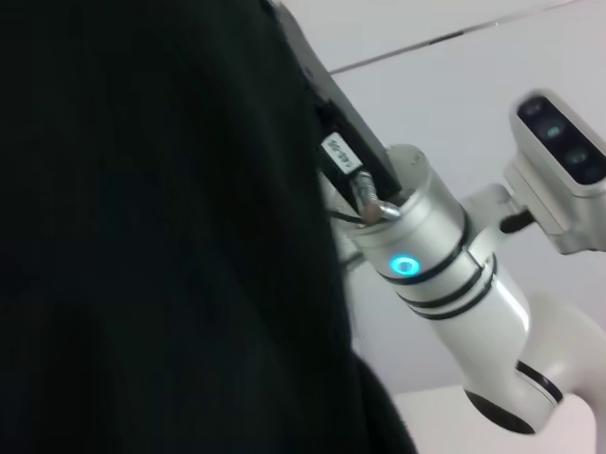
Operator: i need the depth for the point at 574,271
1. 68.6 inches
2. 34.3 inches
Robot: 2. 34.3 inches
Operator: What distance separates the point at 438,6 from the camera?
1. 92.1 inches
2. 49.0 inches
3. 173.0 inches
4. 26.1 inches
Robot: 4. 26.1 inches
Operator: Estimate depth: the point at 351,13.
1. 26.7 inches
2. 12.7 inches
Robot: 1. 26.7 inches
